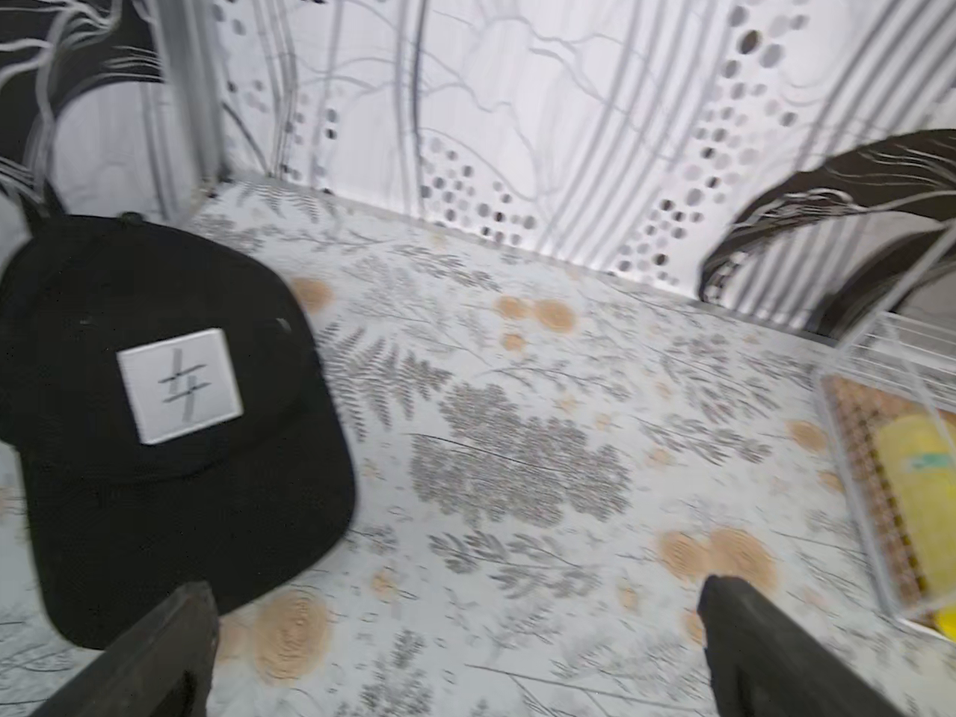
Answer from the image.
Which way, and how far, should the hand shift sideways to be centered on the black cap? Say it as you would aloud.
left by sixteen centimetres
What's the remaining forward stroke to the black cap? Say it as you would aloud.
sixteen centimetres
